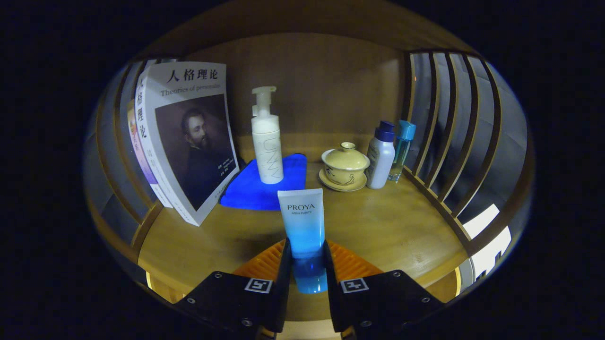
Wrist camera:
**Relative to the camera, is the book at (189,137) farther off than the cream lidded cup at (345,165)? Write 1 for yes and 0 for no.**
0

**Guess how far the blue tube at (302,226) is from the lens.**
12.2 cm, roughly.

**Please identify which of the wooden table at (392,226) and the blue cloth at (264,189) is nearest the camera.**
Should be the wooden table.

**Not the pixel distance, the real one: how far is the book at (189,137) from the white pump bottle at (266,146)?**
Around 11.3 cm, point to point.

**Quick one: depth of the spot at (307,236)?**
Depth: 12.4 cm.

